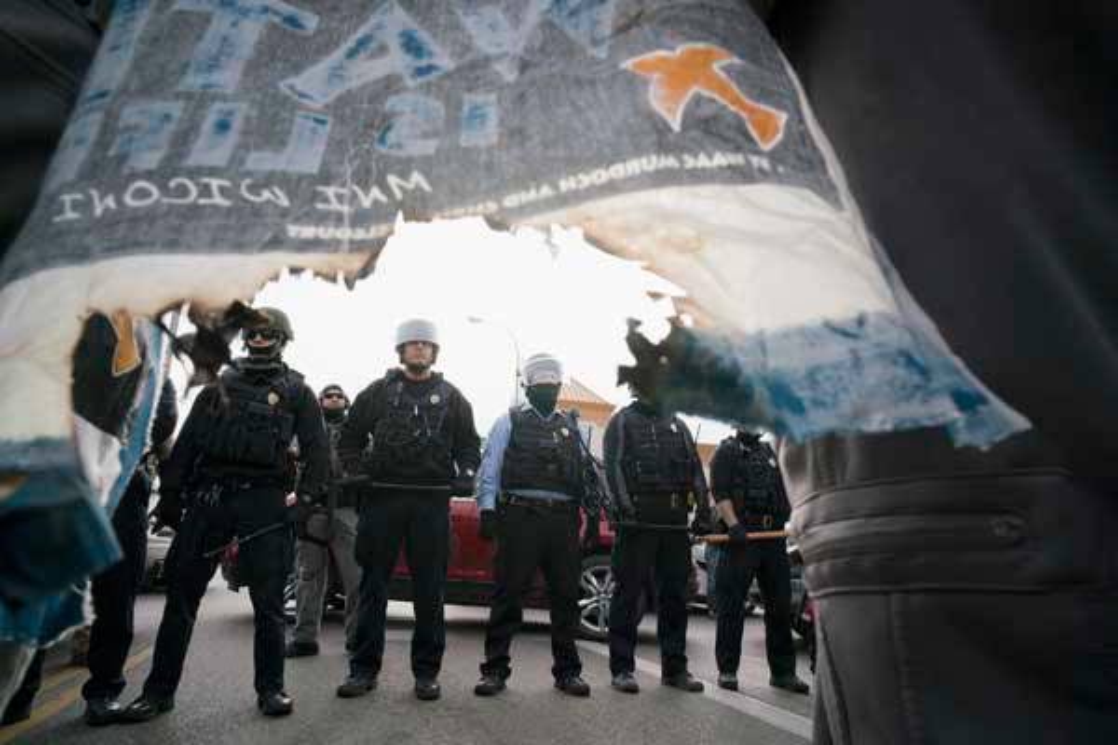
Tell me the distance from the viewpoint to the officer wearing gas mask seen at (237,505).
I'd estimate 450.2 centimeters.

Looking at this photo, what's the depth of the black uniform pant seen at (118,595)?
Depth: 428.4 centimeters.

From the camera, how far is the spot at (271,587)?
Roughly 450.7 centimeters from the viewpoint.

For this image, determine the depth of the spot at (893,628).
About 194.7 centimeters.

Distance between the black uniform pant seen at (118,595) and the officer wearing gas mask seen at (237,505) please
Somewhere around 61.2 centimeters.

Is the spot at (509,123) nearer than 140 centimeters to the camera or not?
no

